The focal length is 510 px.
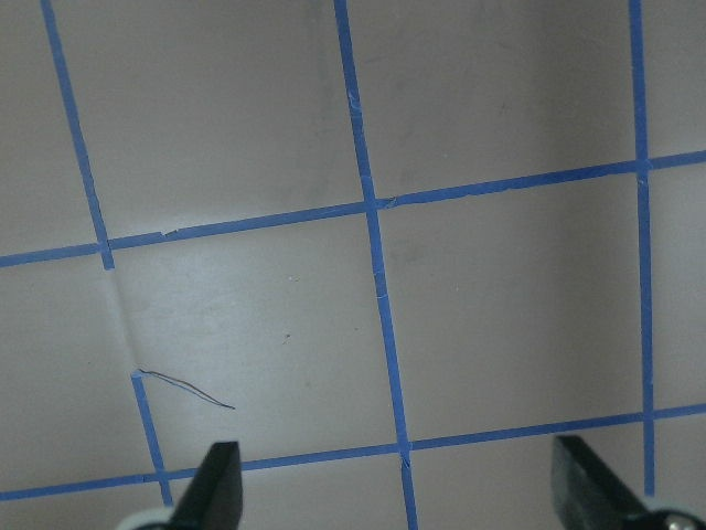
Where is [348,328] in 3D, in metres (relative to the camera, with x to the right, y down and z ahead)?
(-0.006, 0.058, 0.482)

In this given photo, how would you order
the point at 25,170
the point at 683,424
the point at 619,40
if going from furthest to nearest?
the point at 683,424 > the point at 25,170 > the point at 619,40

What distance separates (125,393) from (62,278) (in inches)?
4.91

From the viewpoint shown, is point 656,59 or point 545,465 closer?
point 656,59

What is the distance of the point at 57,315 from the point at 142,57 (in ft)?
0.819

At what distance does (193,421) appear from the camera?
0.504m

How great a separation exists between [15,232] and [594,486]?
0.511m

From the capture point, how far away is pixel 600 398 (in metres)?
0.493

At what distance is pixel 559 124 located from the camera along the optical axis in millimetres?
438

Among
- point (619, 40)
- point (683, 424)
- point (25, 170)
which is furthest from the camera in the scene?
point (683, 424)

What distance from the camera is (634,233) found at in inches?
18.01

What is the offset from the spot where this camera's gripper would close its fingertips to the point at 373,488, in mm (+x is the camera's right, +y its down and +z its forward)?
(7, 167, 359)

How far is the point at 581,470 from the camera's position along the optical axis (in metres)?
0.126

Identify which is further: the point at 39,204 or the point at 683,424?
the point at 683,424

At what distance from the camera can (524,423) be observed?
0.500m

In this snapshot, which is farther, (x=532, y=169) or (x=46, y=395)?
(x=46, y=395)

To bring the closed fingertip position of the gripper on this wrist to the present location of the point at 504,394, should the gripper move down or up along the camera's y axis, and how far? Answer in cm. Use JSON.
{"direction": "down", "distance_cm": 6.5}

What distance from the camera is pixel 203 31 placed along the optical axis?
1.399 ft

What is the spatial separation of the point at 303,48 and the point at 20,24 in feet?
0.788

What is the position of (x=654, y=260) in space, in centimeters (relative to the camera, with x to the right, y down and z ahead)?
(27.2, -0.6, 46.2)

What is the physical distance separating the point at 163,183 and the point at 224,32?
139 millimetres

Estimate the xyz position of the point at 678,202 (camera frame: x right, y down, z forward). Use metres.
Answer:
(0.287, -0.057, 0.451)

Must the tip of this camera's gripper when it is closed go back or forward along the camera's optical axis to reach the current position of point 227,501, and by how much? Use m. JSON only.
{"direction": "back", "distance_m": 0.029}

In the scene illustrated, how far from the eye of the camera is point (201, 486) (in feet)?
0.395

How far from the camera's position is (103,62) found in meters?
0.434

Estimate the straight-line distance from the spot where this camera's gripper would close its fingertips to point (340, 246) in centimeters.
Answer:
31.5

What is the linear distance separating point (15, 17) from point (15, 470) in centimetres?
43.1
